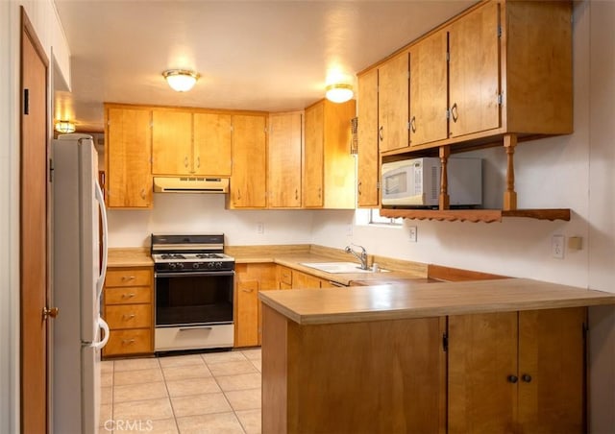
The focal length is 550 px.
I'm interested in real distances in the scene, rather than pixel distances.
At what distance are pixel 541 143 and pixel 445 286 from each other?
87 centimetres

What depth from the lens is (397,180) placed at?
3.38 m

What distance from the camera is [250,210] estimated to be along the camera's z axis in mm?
5918

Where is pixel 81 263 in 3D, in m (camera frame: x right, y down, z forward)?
(-1.10, 0.23, 2.68)

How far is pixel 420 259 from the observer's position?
3.91 m

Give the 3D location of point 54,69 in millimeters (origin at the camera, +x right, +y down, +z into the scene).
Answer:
(-1382, -805, 3008)

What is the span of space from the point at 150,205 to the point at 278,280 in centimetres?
141

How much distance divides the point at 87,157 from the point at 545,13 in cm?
228

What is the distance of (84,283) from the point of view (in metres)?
2.69

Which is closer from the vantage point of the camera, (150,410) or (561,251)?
(561,251)

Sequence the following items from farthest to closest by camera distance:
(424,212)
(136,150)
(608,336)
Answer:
(136,150), (424,212), (608,336)

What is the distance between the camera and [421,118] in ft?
10.4

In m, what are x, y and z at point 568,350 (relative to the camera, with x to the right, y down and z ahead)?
(1.17, 0.60, 2.46)

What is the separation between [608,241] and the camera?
241cm

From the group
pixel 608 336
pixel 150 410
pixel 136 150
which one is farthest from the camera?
pixel 136 150

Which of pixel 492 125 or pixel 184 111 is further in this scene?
pixel 184 111

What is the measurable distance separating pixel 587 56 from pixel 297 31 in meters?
1.47

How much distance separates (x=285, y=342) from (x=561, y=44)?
1881 mm

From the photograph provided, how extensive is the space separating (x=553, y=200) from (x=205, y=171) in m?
3.47

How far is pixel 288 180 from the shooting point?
216 inches

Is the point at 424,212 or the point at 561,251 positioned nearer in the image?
the point at 561,251

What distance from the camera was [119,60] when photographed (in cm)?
368

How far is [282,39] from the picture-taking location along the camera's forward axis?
320cm
